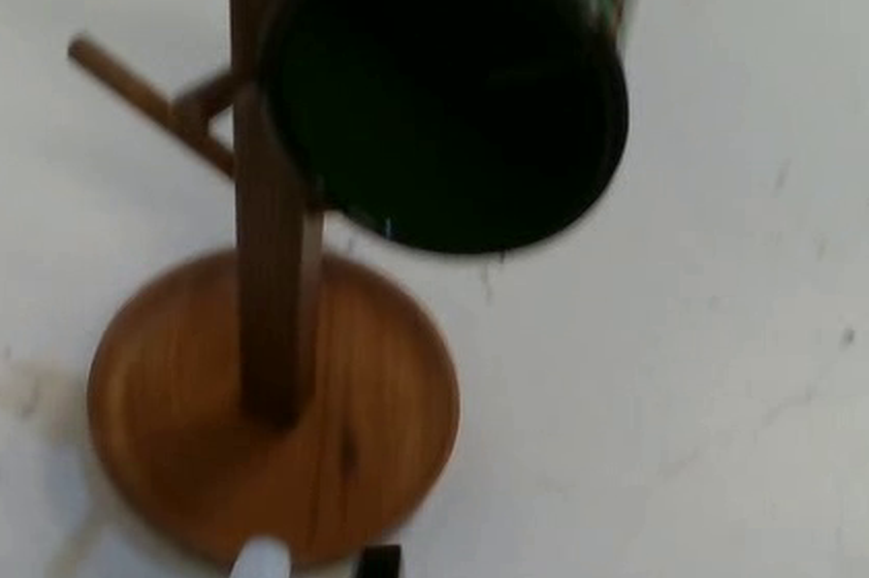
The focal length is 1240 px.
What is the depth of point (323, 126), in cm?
31.8
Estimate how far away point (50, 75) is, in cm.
61.0
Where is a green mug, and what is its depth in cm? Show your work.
Position in the image: (444, 85)
Edges: (261, 60), (620, 60)
Apparent size = 620 − 261 = 359 px
Physical size ≈ 8.7 cm
Depth = focal length × physical size / apparent size = 1240 × 8.7 / 359 = 30.1 cm
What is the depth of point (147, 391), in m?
0.495
